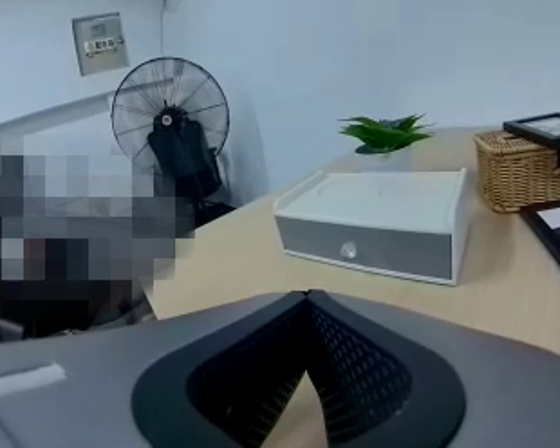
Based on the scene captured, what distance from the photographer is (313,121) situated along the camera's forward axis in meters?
1.332

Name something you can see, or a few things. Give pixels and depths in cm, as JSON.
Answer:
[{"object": "box", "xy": [376, 219], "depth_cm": 29.7}]

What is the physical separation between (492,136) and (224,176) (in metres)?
2.322

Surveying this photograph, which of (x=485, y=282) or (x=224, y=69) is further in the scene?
(x=224, y=69)

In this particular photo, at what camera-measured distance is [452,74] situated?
0.715 metres

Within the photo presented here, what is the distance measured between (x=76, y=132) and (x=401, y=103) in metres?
2.591

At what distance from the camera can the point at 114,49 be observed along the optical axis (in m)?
2.011

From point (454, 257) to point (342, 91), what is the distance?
3.504 ft

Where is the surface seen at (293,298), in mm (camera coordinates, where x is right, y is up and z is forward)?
(5, -29, 108)

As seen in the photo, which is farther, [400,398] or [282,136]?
[282,136]

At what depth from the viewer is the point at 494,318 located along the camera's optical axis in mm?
209

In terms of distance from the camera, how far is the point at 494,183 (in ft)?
1.058

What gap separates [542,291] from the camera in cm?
20.2

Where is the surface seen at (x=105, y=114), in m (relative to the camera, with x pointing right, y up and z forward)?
(-1.626, 0.918, 2.176)

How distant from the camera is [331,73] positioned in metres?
1.093

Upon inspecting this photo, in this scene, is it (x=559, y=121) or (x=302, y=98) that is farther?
(x=302, y=98)

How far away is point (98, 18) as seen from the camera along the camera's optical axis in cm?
182.3

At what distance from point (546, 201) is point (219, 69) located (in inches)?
80.21
